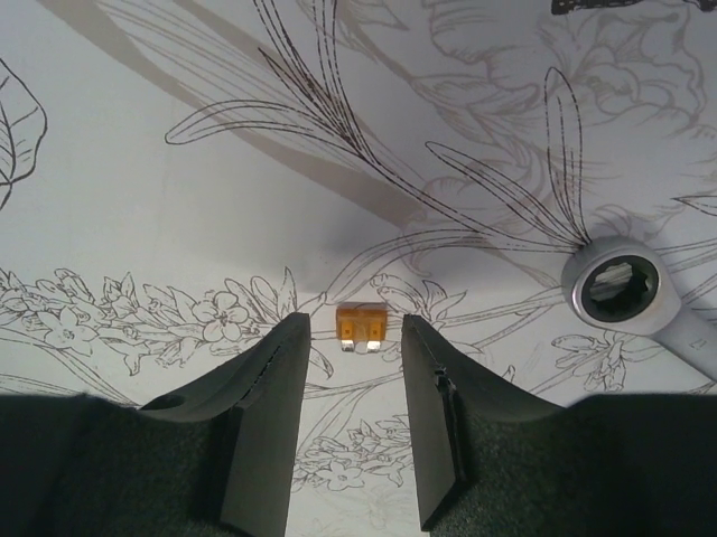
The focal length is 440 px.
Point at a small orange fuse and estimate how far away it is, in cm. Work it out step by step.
Position in the image: (360, 324)
Edges: (336, 325), (385, 327)
Size in the image = sqrt((385 - 336)^2 + (327 - 325)^2) = 49 px
True size: about 1.9 cm
Distance from the camera = focal length * true size / size in the image = 440 * 1.9 / 49 = 17.1 cm
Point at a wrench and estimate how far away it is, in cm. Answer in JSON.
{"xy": [622, 289], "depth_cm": 15.9}
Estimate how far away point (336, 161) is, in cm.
14.1
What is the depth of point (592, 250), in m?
0.151
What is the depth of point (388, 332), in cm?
16.9
